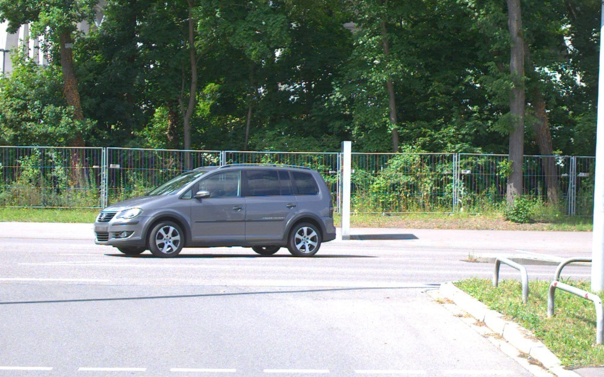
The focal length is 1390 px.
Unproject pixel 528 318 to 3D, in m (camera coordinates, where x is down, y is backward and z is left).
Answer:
(1.21, -12.96, -2.12)

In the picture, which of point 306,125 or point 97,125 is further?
point 306,125

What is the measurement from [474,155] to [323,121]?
6.17m

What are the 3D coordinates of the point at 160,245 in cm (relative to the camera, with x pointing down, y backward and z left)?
(99, -2410, 245)

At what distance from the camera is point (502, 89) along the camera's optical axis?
42.6 metres

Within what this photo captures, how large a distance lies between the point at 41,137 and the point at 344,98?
9.78 meters

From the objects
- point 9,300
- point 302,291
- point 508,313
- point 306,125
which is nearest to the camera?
point 508,313

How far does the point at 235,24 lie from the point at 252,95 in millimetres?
7606

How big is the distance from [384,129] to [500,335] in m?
31.6

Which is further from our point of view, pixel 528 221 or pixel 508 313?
pixel 528 221

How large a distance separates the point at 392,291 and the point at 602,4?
31686 mm

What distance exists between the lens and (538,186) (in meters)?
45.7

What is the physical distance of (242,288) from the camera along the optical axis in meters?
16.7

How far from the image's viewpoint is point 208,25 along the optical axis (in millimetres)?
49919

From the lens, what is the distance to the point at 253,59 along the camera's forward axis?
45.7 m

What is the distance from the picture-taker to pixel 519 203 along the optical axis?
39561 mm

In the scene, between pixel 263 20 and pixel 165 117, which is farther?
pixel 165 117

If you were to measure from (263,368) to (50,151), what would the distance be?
116 feet

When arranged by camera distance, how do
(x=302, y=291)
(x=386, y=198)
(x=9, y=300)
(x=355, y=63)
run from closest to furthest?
1. (x=9, y=300)
2. (x=302, y=291)
3. (x=386, y=198)
4. (x=355, y=63)

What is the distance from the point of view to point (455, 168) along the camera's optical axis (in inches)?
1681

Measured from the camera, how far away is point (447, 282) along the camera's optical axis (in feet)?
61.0

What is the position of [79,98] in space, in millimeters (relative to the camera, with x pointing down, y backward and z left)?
(-2801, -43659, 6984)

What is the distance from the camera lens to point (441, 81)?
44308 mm
